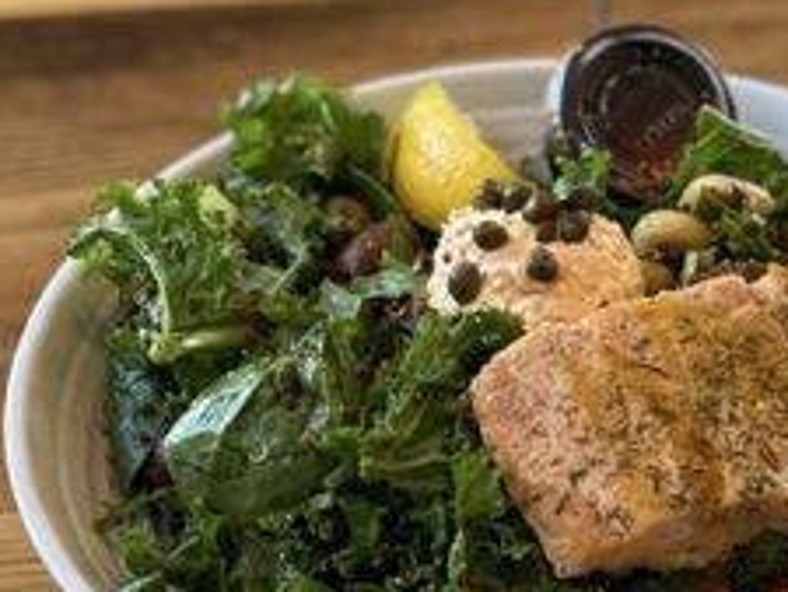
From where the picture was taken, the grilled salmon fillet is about 659 millimetres away.
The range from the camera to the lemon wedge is 732 millimetres.
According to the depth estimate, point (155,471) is 679 millimetres from the camera.
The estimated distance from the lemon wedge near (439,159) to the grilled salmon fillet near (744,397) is 107 millimetres.
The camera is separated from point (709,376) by 659 millimetres.
